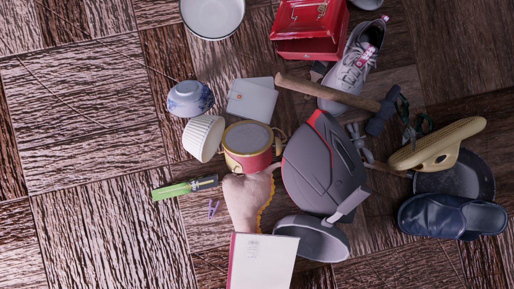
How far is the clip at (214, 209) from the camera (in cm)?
89.5
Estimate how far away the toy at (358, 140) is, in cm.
91.0
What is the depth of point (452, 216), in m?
0.823
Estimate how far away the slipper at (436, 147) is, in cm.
86.9
